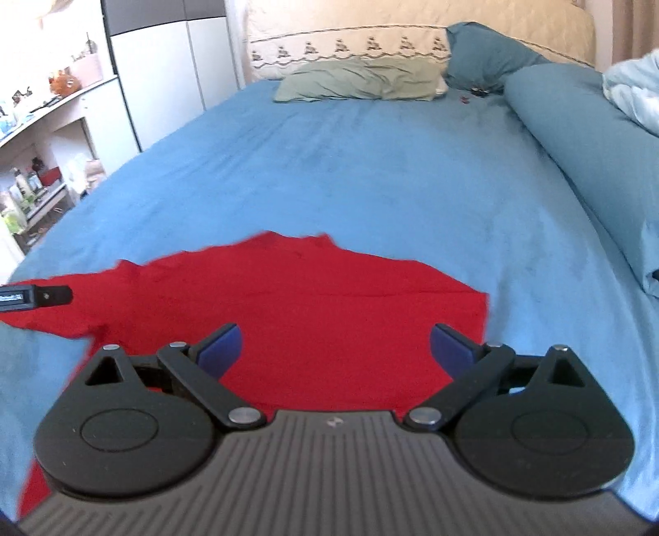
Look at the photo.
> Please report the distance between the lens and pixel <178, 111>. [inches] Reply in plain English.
Pixel <178, 111> is at a depth of 40.8 in.
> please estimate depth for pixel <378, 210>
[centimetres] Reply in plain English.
Pixel <378, 210> sits 44.2 cm from the camera.
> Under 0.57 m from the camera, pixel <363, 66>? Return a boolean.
False
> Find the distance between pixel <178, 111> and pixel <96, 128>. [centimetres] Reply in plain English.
The real-world distance between pixel <178, 111> and pixel <96, 128> is approximately 41.7 cm.
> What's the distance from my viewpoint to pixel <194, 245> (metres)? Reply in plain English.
Pixel <194, 245> sits 0.417 m from the camera.
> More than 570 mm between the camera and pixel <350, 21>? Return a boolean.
True
